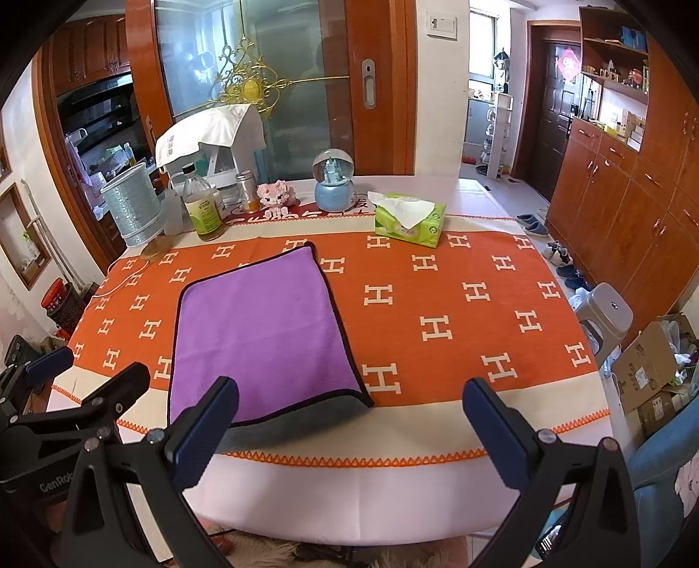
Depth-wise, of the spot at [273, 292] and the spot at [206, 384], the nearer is the spot at [206, 384].
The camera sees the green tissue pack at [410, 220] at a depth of 18.8 inches.
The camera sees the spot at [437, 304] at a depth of 16.5 inches.
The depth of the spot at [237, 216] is 26.1 inches.
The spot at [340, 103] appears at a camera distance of 25.5 inches.
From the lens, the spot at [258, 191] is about 23.9 inches away.
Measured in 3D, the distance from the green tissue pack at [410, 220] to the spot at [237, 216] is 18.4 inches.
